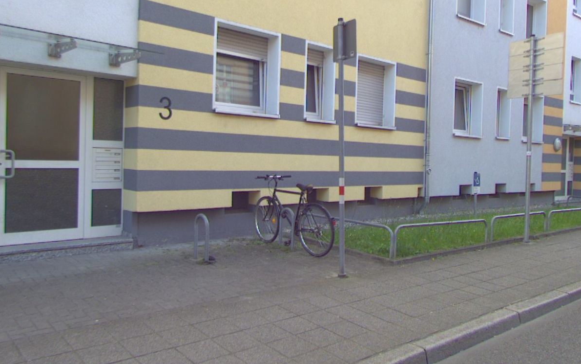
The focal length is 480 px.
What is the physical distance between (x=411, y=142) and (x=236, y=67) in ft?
14.8

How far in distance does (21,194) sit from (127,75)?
78.2 inches

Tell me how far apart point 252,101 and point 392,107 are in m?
3.45

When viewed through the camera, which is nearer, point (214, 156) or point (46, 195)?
point (46, 195)

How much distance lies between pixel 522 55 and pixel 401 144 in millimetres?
2851

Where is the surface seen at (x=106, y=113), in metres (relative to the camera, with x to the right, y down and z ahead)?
(-2.52, -0.91, 6.60)

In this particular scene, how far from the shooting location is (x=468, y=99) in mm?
12654

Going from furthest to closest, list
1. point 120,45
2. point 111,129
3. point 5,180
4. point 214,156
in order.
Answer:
1. point 214,156
2. point 111,129
3. point 120,45
4. point 5,180

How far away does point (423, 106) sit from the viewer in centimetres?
1081

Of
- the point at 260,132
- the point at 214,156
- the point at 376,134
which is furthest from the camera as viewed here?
the point at 376,134

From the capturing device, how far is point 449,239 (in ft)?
25.3

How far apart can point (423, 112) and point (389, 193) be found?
6.78 feet

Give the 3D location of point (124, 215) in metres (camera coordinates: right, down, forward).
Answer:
(-2.35, 0.45, 6.87)

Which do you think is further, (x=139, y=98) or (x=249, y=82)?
(x=249, y=82)

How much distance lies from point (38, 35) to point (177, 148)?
2195 millimetres

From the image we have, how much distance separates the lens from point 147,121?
6589 mm

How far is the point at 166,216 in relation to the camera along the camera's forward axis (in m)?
7.00

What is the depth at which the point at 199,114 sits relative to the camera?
713cm

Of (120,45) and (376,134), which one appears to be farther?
(376,134)

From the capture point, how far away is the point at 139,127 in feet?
21.2

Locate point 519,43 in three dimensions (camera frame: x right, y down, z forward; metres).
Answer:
(4.15, -2.41, 8.70)

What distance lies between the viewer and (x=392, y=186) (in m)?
10.2

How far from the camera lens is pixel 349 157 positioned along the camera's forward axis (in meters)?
9.34
